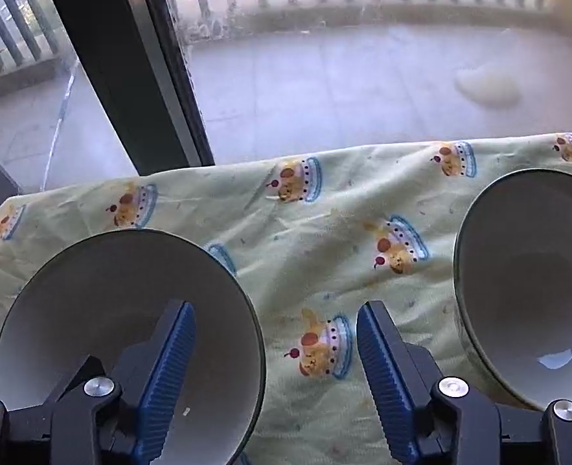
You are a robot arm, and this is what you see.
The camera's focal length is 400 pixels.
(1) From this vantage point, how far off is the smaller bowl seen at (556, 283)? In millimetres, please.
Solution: 184 millimetres
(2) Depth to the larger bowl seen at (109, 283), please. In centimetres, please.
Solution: 18 centimetres
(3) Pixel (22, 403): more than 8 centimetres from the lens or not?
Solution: yes
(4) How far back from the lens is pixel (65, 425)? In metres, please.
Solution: 0.06 metres
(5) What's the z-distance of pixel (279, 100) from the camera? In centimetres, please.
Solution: 50 centimetres
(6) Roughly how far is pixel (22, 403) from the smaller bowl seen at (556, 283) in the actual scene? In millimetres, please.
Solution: 278 millimetres
